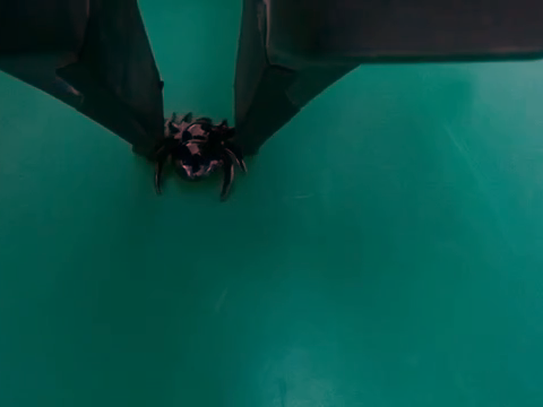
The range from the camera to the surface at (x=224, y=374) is 8 centimetres.
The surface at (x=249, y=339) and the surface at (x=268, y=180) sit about 4 centimetres from each other.
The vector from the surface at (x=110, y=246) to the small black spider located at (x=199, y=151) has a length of 4 centimetres.
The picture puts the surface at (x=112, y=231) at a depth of 10 centimetres.
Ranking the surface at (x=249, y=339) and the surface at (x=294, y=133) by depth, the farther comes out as the surface at (x=294, y=133).
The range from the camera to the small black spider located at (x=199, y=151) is 10 centimetres.
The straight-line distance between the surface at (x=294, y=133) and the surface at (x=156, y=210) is 5 centimetres.
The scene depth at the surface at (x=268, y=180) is 10 centimetres.
